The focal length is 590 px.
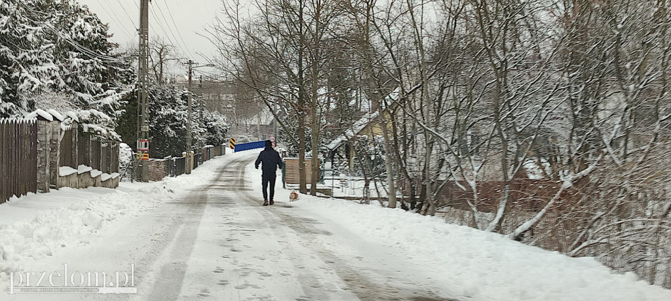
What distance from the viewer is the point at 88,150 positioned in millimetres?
18766

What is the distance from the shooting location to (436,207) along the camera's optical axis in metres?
16.3

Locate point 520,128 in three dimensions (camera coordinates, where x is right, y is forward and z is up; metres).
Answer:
(3.85, 12.28, 0.46)

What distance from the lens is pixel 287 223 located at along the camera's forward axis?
11.9 meters

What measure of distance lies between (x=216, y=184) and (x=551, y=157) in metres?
26.5

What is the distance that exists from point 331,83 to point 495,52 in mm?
10767

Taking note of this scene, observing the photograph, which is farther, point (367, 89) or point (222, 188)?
point (222, 188)

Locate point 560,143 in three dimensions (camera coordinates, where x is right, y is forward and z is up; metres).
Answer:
(4.67, 12.26, 0.14)

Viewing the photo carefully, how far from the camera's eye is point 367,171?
23.5 metres

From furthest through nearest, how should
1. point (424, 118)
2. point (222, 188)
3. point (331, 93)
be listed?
point (222, 188) > point (331, 93) > point (424, 118)

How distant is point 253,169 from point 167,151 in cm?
937

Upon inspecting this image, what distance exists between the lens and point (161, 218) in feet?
39.7

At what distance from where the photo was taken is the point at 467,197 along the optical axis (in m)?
13.2

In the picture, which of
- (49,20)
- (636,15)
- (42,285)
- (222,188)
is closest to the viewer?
(42,285)

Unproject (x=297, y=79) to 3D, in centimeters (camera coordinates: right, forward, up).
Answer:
(-141, 2208, 266)

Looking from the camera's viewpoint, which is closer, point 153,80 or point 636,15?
point 636,15

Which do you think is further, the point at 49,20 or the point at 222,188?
the point at 222,188

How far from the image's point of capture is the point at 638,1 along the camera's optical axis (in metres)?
10.7

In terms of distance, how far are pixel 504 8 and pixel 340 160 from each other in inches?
1134

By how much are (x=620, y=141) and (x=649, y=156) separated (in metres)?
1.87

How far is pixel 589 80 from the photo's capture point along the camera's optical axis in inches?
444

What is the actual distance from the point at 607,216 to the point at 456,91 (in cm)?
651

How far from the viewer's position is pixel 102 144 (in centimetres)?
2100
